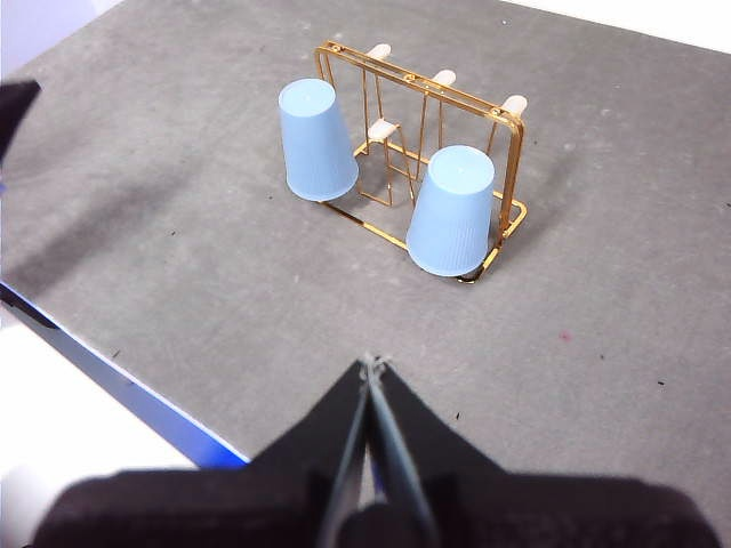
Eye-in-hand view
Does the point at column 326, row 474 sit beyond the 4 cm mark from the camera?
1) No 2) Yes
2)
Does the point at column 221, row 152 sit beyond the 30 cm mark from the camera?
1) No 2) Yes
2)
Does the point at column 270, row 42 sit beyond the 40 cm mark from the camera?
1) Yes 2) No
1)
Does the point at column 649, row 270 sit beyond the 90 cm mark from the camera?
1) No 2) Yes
1)
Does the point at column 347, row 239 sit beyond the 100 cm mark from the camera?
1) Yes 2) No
2)
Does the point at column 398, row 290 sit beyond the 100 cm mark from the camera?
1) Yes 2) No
2)
